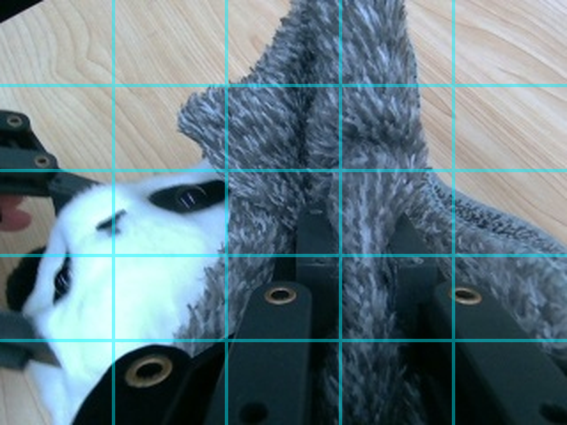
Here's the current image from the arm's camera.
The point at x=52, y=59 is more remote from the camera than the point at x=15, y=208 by 133 millimeters.
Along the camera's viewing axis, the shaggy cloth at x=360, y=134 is 92 millimeters out.
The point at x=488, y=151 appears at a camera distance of 209 millimeters.
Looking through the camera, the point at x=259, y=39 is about 278 millimeters away.
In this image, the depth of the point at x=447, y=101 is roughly 228 millimeters.
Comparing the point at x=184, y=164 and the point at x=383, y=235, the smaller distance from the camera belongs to the point at x=383, y=235.
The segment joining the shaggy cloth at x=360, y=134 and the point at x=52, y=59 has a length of 311 millimeters.
